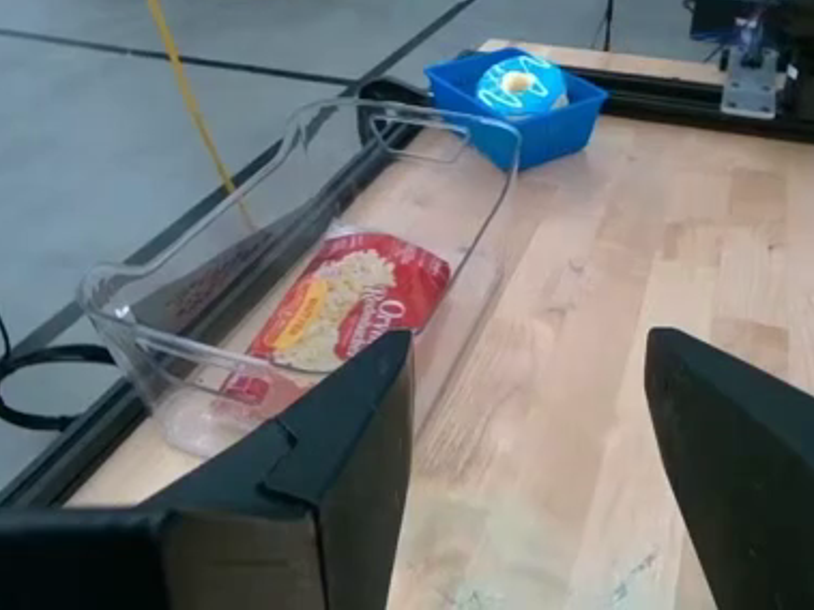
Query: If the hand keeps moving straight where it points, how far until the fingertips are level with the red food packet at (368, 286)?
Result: 32 cm
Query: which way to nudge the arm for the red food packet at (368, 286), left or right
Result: Left
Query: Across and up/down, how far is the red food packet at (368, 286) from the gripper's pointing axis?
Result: 7 cm left, 13 cm down
